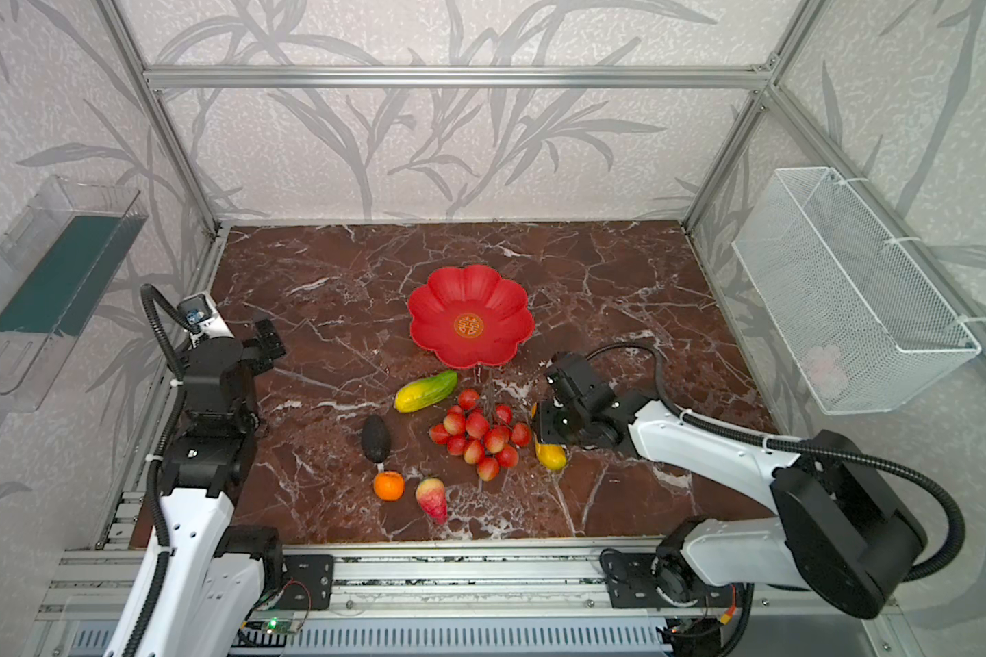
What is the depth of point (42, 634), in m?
0.720
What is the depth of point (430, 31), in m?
0.921
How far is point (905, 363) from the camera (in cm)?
60.9
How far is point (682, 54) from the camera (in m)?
0.959
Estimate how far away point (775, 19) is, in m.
0.908
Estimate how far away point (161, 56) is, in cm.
94.3
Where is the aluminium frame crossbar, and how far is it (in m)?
(710, 76), 0.970 m
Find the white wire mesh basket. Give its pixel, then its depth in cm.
(843, 336), 80.2 cm
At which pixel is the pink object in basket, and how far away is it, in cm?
(823, 368), 76.0 cm
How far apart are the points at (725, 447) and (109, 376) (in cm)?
95.7
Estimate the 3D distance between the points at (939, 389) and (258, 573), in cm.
92.6
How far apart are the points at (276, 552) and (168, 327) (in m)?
0.618
